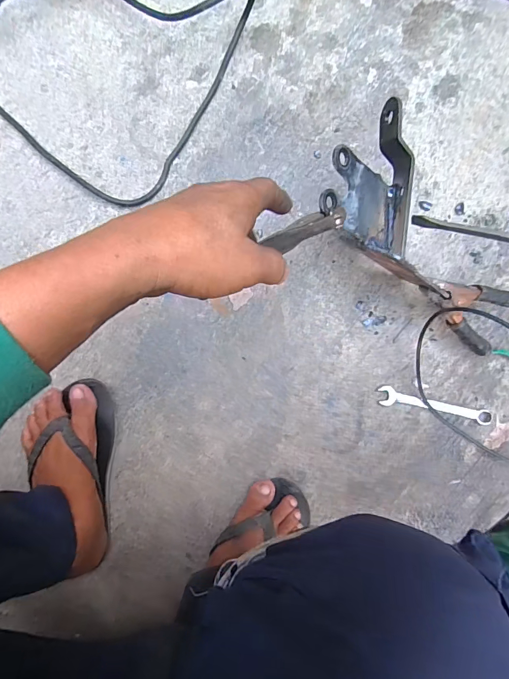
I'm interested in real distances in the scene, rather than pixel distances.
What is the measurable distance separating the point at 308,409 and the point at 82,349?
0.325 m

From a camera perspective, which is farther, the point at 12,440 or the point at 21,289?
the point at 12,440

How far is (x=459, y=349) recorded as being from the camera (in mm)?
560

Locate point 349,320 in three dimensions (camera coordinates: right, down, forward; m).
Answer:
(0.135, -0.026, 0.555)

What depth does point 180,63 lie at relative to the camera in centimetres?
57.1

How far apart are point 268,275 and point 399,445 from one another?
0.407 meters

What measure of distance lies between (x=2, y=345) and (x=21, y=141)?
1.708 feet

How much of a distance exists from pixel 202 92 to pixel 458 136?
38.3cm

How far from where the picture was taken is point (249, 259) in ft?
0.765

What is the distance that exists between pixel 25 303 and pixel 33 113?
0.534 m

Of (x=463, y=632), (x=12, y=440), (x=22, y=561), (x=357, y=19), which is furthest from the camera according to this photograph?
(x=357, y=19)

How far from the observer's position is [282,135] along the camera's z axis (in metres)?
0.569

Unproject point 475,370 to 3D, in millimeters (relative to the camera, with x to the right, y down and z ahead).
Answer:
(314, 44, 556)

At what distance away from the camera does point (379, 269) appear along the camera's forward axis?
21.90 inches

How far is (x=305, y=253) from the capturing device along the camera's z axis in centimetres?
55.8

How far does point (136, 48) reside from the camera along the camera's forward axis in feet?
1.876

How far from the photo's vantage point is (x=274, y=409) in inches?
21.45

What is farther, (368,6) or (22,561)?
(368,6)

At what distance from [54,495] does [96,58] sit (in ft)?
1.961

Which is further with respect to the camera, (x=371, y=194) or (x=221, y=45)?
(x=221, y=45)

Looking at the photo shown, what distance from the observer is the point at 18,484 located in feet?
1.743

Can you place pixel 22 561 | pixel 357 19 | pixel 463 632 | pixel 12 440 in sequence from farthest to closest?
pixel 357 19, pixel 12 440, pixel 22 561, pixel 463 632

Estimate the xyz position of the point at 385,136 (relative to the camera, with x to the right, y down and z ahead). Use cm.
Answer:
(15.2, -23.5, 45.3)
